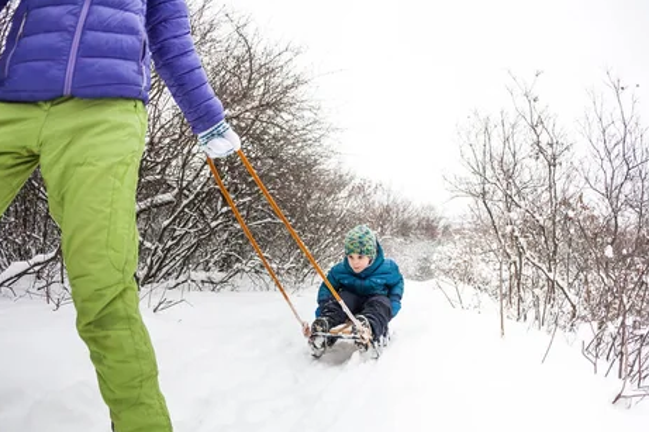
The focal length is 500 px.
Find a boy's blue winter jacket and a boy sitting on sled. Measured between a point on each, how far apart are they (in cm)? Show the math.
Boy's blue winter jacket: at (366, 280), depth ≈ 243.2 cm
Boy sitting on sled: at (359, 290), depth ≈ 244.5 cm
Gap in the image plane ≈ 6.0 cm
Depth gap = 244.5 − 243.2 = 1.3 cm
Total distance = √(gap in the image plane² + depth gap²) = √(6.0² + 1.3²) = 6.1 cm
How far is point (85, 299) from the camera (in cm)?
111.4
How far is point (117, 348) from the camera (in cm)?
113.5
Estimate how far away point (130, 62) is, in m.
1.154
